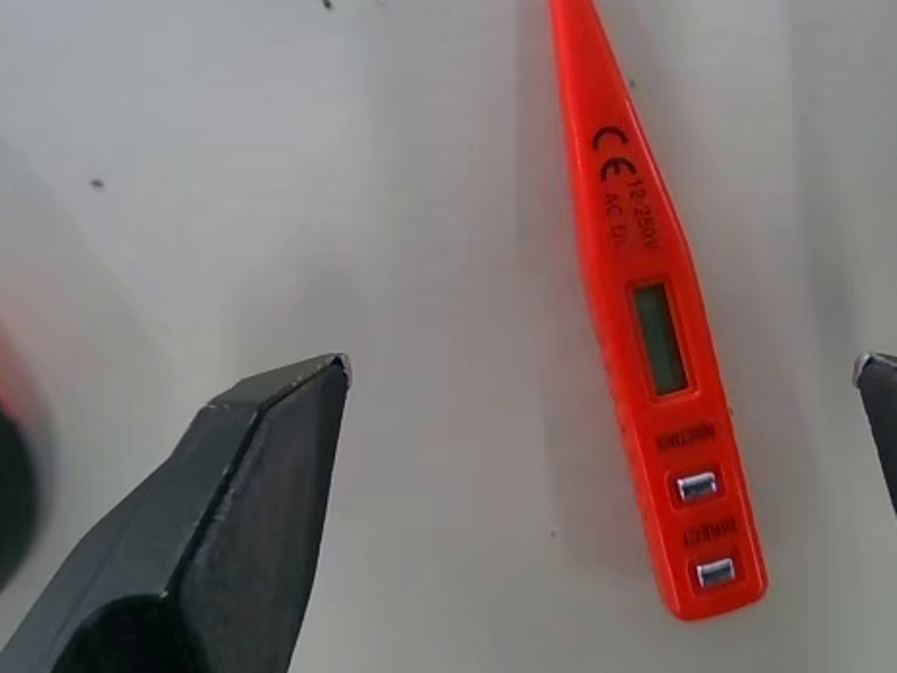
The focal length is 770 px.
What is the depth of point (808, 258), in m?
0.12
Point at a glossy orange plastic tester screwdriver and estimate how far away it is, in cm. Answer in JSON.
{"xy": [651, 307], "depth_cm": 12.0}
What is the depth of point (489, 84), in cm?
11.8
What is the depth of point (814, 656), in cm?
12.7
